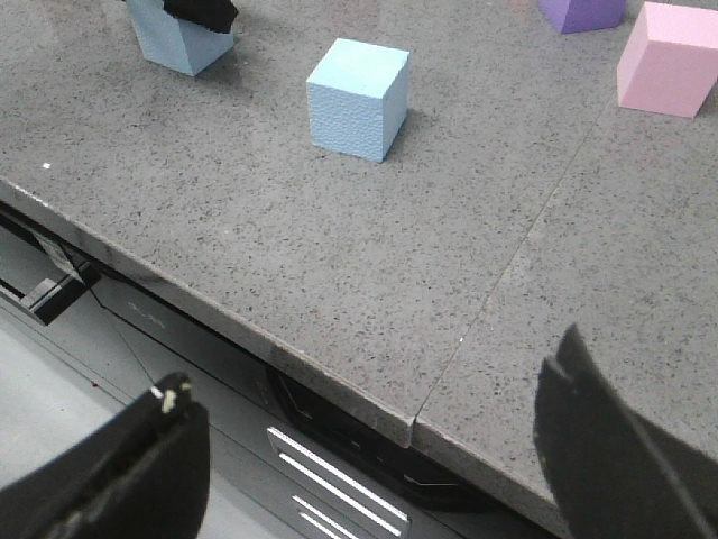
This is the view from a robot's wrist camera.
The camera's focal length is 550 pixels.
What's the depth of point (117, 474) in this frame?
0.08 meters.
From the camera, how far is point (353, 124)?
0.41 meters.
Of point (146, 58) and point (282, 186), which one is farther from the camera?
Point (146, 58).
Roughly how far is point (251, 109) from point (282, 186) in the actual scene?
0.10 meters.
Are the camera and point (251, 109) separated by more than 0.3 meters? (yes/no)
Yes.
